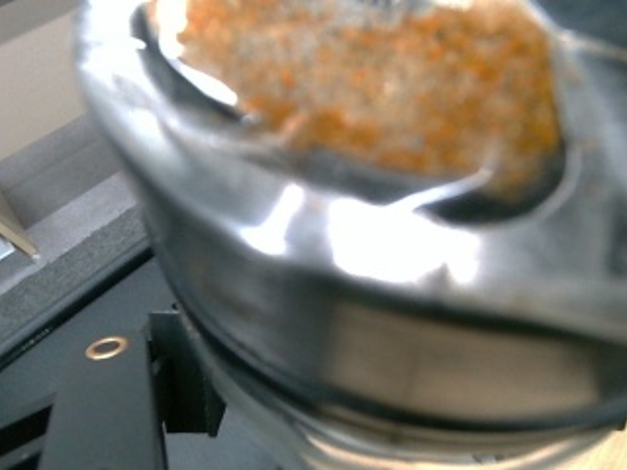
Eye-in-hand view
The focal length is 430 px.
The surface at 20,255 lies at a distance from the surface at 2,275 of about 0.09 m.
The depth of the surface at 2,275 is 1.64 m.
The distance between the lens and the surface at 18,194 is 1.83 m.
